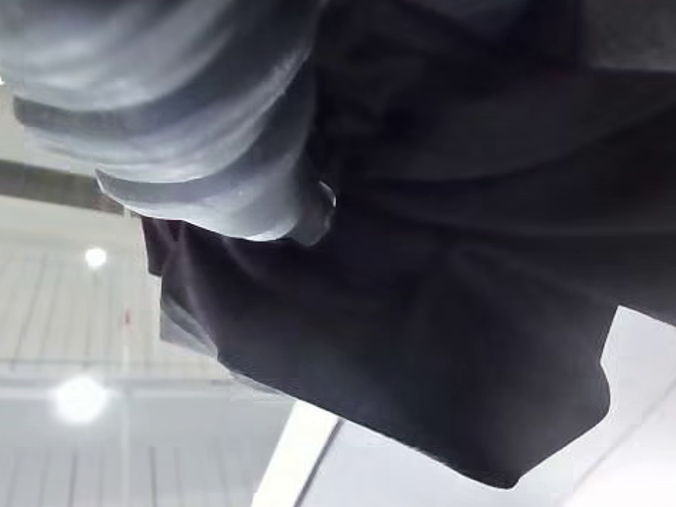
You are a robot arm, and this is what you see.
point (625, 100) distance from viewpoint ... 8.2 cm
point (333, 14) depth from viewpoint ... 7.2 cm
point (579, 392) distance from lens ... 10.1 cm
point (480, 19) depth estimate ... 7.8 cm
